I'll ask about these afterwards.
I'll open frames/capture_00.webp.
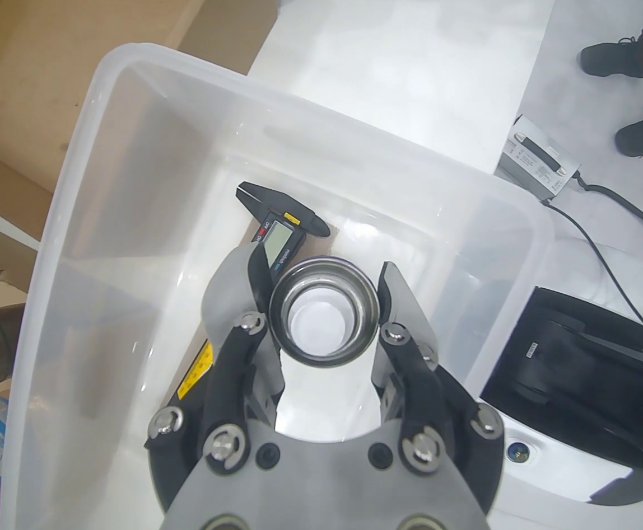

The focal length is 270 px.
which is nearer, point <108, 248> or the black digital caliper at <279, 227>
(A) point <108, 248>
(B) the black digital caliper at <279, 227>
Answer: (A) point <108, 248>
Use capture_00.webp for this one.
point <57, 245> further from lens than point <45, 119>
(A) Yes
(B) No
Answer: (B) No
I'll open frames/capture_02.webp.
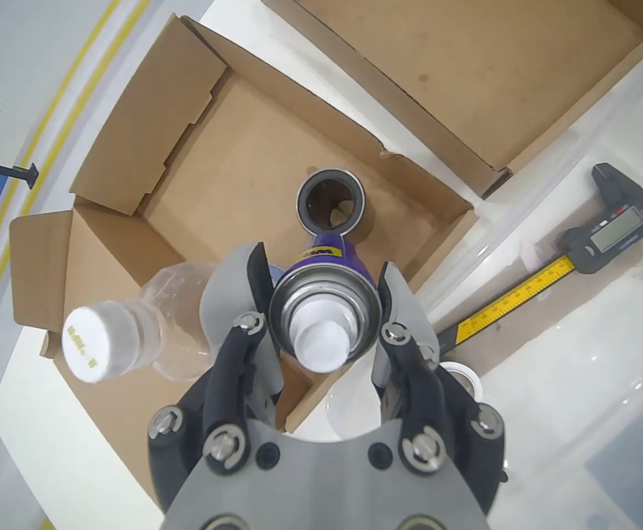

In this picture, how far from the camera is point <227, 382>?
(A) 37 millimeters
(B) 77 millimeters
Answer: (B) 77 millimeters
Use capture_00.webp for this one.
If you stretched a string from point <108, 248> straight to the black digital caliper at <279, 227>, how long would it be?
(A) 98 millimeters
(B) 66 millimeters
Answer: (A) 98 millimeters
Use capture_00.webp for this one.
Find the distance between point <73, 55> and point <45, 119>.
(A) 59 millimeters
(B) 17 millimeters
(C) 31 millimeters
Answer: (A) 59 millimeters
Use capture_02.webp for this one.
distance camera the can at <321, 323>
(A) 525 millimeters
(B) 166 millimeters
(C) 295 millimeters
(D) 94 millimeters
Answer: (D) 94 millimeters
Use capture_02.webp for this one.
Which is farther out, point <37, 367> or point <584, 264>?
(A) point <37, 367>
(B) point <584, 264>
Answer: (A) point <37, 367>
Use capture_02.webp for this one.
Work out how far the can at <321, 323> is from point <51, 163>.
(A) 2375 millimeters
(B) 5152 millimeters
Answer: (A) 2375 millimeters
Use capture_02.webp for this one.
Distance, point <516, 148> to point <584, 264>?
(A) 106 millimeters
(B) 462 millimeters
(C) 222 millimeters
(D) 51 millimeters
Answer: (A) 106 millimeters
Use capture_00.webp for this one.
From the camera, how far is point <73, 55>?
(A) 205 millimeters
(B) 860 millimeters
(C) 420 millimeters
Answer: (A) 205 millimeters
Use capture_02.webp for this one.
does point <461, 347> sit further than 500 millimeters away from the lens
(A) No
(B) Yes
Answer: (A) No
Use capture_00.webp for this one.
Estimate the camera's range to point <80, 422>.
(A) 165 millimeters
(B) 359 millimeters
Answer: (A) 165 millimeters
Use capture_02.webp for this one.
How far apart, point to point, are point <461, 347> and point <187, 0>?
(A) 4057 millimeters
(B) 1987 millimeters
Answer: (B) 1987 millimeters
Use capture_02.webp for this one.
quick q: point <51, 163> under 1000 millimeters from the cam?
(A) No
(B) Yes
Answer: (A) No
